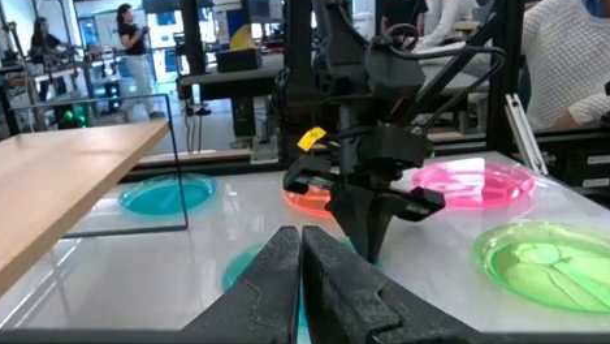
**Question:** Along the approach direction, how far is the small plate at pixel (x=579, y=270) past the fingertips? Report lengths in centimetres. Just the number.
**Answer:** 24.1

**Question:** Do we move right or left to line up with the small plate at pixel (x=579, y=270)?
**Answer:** right

